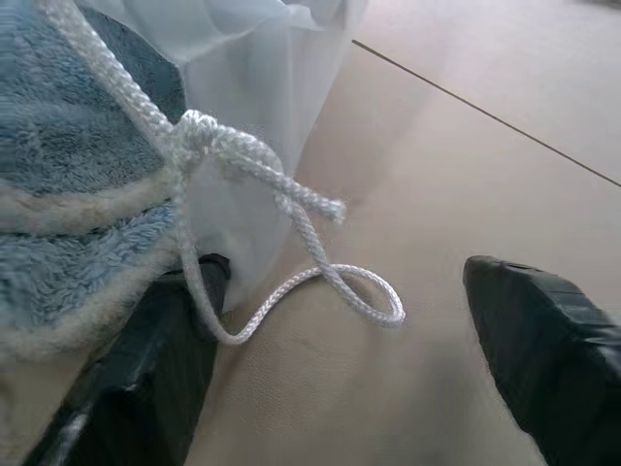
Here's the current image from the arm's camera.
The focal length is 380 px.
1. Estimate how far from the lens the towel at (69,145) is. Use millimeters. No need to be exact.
Around 84 millimeters.
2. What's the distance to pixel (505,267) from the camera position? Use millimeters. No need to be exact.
Around 80 millimeters.
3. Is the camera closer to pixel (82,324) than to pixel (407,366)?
Yes.
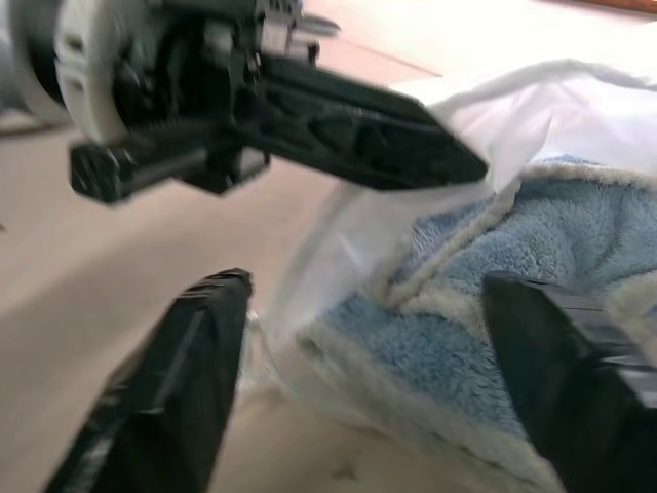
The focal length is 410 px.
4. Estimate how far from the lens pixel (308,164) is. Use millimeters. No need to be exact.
Around 128 millimeters.
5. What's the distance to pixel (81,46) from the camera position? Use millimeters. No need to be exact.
Around 107 millimeters.
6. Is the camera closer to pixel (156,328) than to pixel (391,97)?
Yes.
